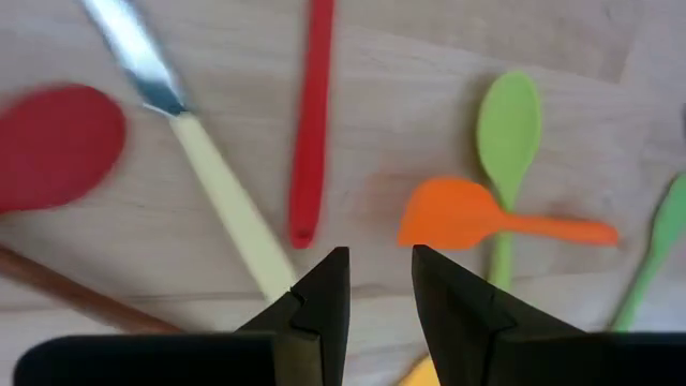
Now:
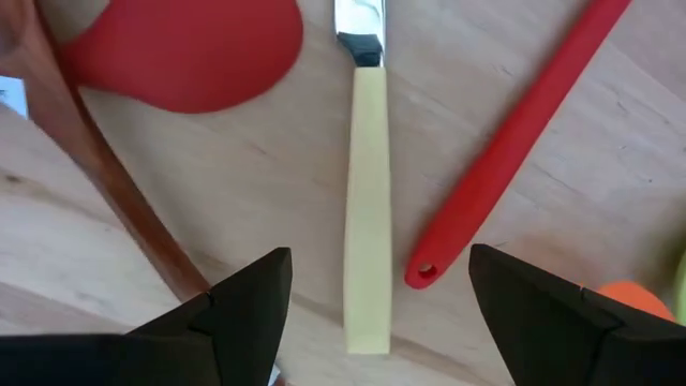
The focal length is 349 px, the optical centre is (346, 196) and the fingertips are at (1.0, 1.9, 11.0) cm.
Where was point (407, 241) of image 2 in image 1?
[283, 215]
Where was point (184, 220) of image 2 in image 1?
[106, 275]
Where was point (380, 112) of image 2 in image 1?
[205, 141]
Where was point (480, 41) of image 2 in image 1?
[250, 62]
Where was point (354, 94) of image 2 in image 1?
[179, 140]
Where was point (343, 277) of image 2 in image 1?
[246, 264]
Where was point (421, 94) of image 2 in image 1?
[229, 115]
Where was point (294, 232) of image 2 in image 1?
[196, 250]
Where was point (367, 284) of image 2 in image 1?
[263, 261]
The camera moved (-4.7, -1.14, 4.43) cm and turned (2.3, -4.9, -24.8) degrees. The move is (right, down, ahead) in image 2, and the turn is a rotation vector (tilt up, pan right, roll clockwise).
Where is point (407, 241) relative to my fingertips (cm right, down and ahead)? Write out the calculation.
Match in image 1: (283, 215)
Lens distortion: small
With the camera's turn undone = (283, 215) rotated by (-2.3, 4.9, 24.8) degrees = (307, 207)
Disparity in x = 307 - 407 = -100 px
Pixels from centre = 307 - 346 = -39 px
Depth = (focal length × move right - pixels from centre × move ahead) / disparity = (349 × (-4.7) - (-39) × 4.43) / (-100) = (-1640.3 - (-172.77)) / (-100) = -1467.53 / (-100) = 14.7 cm
Right of the camera = (x - centre x) × depth / focal length = (407 - 346) × 14.7 / 349 = 2.6 cm
Down from the camera = (y - centre y) × depth / focal length = (241 - 196) × 14.7 / 349 = 1.9 cm
From the fingertips = (right, down, depth) - fingertips = (2.6, 1.9, 14.7) - (1.0, 1.9, 11.0) = (1.6, 0.0, 3.7) cm
If I closed now, would that point be between the fingertips? no
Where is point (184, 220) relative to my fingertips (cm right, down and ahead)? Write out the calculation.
Match in image 1: (106, 275)
Lens distortion: small
With the camera's turn undone = (106, 275) rotated by (-2.3, 4.9, 24.8) degrees = (133, 188)
Disparity in x = 133 - 184 = -51 px
Pixels from centre = 133 - 346 = -213 px
Depth = (focal length × move right - pixels from centre × move ahead) / disparity = (349 × (-4.7) - (-213) × 4.43) / (-51) = (-1640.3 - (-943.59)) / (-51) = -696.71 / (-51) = 13.7 cm
Right of the camera = (x - centre x) × depth / focal length = (184 - 346) × 13.7 / 349 = -6.4 cm
Down from the camera = (y - centre y) × depth / focal length = (220 - 196) × 13.7 / 349 = 0.9 cm
From the fingertips = (right, down, depth) - fingertips = (-6.4, 0.9, 13.7) - (1.0, 1.9, 11.0) = (-7.4, -1.0, 2.7) cm
If I closed now, would that point be between the fingertips? no
